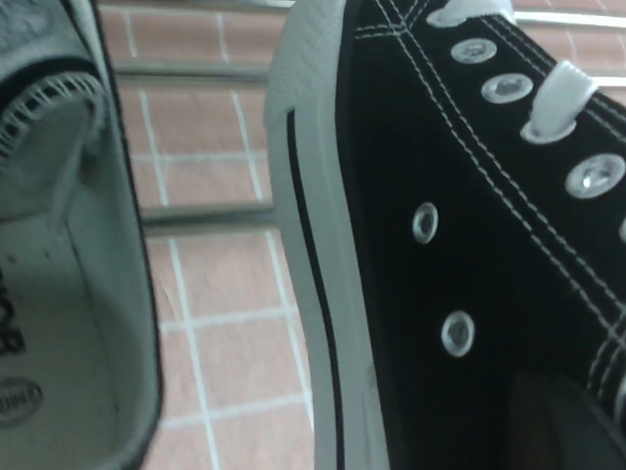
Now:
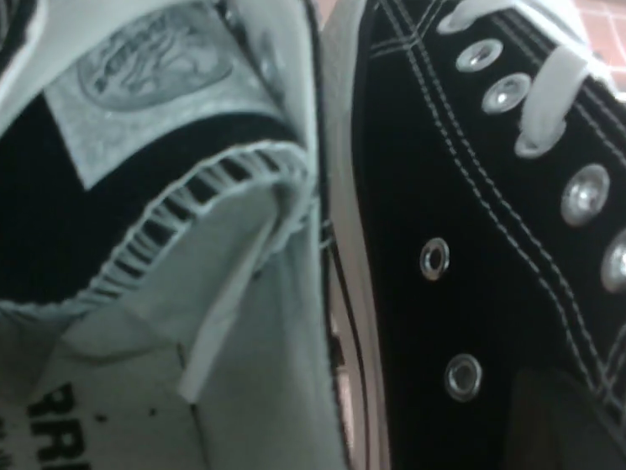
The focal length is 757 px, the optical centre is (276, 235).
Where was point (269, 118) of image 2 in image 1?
[77, 58]
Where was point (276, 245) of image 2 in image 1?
[90, 136]
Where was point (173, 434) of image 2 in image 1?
[62, 269]
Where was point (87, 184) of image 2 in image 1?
out of view
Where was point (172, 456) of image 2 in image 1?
[62, 283]
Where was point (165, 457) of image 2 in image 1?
[57, 284]
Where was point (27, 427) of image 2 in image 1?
out of view
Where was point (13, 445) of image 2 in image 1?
out of view
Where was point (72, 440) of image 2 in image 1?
out of view
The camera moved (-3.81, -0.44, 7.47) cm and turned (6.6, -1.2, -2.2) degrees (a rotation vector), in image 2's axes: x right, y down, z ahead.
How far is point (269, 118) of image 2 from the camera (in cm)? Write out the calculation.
Match in image 1: (77, 58)
Lens distortion: small
With the camera's turn undone = (77, 58) rotated by (-6.6, 1.2, 2.2) degrees = (103, 142)
Parallax in x = 103 − 269 = -166 px
Pixels from centre = 103 − 276 = -173 px
Depth = (focal length × move right − pixels from centre × move ahead) ÷ parallax = (757 × (-3.81) − (-173) × 7.47) ÷ (-166) = (-2884.17 − (-1292.31)) ÷ (-166) = -1591.86 ÷ (-166) = 9.6 cm
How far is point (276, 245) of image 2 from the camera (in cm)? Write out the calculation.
Match in image 1: (90, 136)
Lens distortion: small
With the camera's turn undone = (90, 136) rotated by (-6.6, 1.2, 2.2) degrees = (111, 217)
Parallax in x = 111 − 276 = -165 px
Pixels from centre = 111 − 276 = -165 px
Depth = (focal length × move right − pixels from centre × move ahead) ÷ parallax = (757 × (-3.81) − (-165) × 7.47) ÷ (-165) = (-2884.17 − (-1232.55)) ÷ (-165) = -1651.62 ÷ (-165) = 10.0 cm
